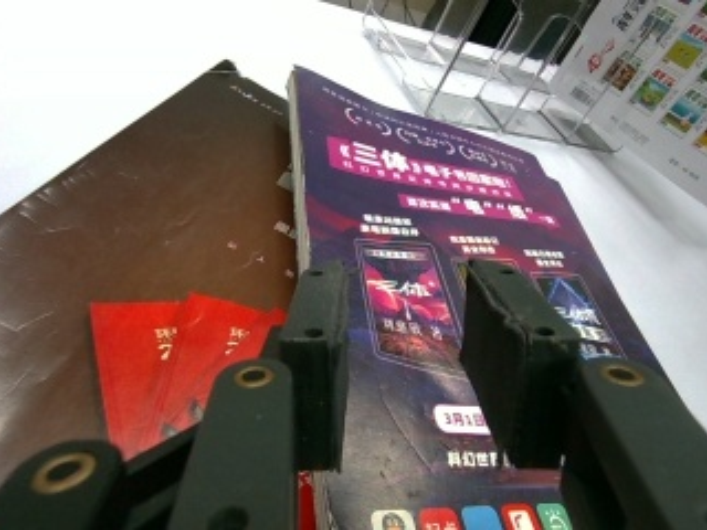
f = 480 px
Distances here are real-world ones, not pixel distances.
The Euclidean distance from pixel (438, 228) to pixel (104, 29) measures 8.0 inches.
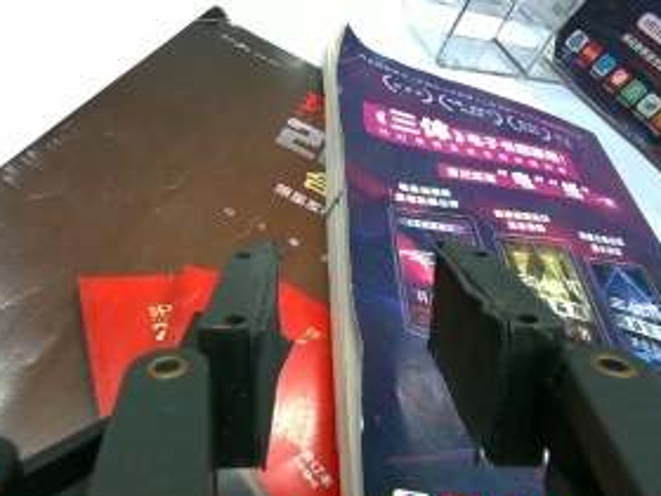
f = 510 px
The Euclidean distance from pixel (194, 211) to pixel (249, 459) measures 4.5 inches.
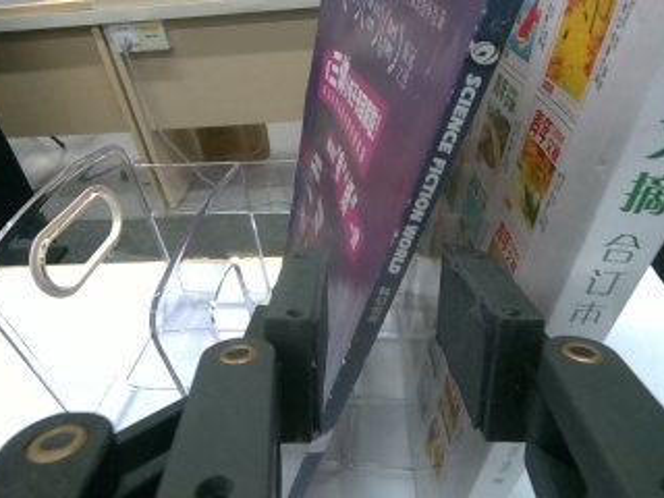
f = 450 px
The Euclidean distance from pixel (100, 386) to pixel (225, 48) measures 49.6 inches.
